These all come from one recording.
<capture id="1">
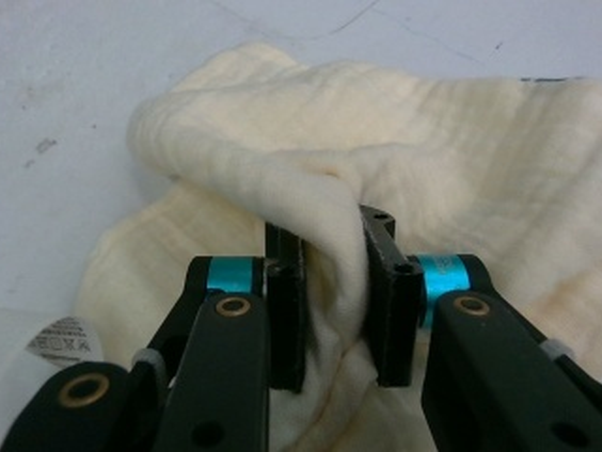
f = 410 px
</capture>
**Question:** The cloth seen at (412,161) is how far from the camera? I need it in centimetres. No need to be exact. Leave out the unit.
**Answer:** 12

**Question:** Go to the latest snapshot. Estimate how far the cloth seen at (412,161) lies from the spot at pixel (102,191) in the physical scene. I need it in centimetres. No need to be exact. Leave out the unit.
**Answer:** 11

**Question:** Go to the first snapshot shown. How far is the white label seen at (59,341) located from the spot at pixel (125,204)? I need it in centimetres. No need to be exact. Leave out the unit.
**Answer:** 6

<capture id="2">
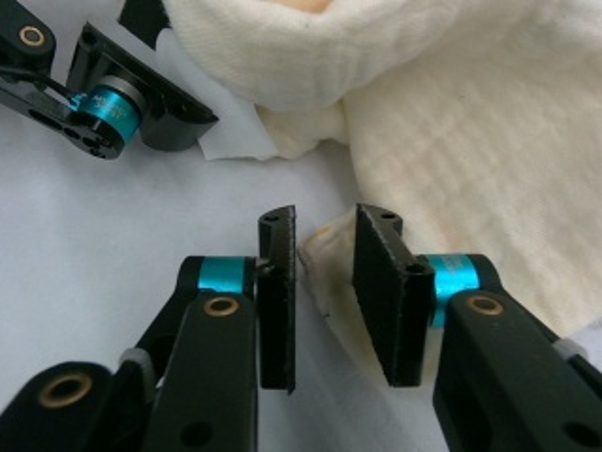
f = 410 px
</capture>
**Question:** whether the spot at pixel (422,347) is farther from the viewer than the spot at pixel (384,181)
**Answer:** no

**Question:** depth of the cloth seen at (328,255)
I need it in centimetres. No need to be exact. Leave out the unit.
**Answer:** 10

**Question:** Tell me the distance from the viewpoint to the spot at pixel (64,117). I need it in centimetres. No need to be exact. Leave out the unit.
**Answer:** 10

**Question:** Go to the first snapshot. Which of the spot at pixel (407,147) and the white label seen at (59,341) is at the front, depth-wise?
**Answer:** white label seen at (59,341)

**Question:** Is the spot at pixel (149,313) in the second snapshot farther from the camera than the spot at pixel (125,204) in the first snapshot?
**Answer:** no

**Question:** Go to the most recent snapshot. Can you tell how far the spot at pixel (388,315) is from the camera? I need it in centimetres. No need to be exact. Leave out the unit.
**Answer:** 8

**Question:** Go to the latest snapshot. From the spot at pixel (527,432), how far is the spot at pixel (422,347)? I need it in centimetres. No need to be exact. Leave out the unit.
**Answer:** 3

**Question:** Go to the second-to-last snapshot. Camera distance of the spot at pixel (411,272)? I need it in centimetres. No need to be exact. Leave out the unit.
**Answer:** 8

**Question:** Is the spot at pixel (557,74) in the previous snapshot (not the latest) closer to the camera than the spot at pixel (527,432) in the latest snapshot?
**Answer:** no

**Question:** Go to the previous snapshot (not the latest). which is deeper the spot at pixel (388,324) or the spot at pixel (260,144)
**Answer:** spot at pixel (260,144)

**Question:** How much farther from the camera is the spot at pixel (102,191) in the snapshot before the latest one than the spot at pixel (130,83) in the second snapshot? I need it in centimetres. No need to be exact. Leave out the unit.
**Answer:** 4

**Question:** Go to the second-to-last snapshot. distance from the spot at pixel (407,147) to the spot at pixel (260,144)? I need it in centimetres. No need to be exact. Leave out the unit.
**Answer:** 5

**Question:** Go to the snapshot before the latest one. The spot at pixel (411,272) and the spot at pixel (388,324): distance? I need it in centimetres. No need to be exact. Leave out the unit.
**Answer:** 1

